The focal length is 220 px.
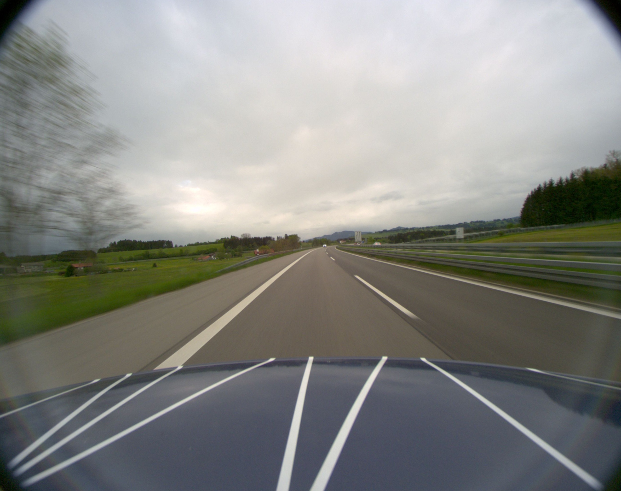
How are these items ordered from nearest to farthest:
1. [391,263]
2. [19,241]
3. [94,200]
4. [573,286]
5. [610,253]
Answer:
[573,286] → [610,253] → [19,241] → [94,200] → [391,263]

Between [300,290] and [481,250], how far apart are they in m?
11.2

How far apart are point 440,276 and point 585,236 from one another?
61.4 meters

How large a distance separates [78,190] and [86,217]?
1.29 metres

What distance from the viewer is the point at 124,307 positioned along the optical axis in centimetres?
605

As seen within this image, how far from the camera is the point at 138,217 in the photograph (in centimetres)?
1251

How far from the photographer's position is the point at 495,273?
7910 mm

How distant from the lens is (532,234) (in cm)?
6180

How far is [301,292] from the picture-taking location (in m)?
7.75

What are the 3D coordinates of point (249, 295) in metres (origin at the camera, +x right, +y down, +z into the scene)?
(-2.15, 1.64, 7.51)

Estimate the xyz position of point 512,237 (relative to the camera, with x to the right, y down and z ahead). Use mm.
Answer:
(59030, -3136, 64189)

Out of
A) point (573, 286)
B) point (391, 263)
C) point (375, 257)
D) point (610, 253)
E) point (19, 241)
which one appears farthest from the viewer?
point (375, 257)

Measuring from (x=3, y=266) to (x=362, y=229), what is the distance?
40524 mm

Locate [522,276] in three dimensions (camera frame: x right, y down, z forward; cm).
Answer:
(665, 91, 689)

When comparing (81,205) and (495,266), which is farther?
(81,205)

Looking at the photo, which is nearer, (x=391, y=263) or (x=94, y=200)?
(x=94, y=200)

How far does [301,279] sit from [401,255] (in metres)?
9.53

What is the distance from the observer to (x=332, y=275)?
37.5ft

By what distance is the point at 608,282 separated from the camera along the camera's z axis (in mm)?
4854

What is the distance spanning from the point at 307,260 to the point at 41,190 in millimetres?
18874

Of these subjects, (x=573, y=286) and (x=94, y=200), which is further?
(x=94, y=200)

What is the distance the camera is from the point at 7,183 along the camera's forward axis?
299 inches

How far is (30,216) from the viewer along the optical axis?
727cm
